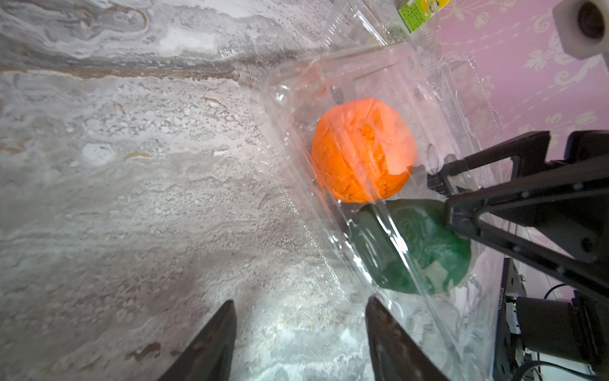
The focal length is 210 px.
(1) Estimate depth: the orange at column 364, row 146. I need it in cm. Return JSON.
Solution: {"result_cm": 12.6}
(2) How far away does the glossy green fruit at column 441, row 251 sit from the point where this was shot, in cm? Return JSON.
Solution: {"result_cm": 12.2}
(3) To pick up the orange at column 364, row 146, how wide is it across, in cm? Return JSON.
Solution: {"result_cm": 7.1}
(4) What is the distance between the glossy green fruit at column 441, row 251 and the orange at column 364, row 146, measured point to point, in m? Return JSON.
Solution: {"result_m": 0.071}
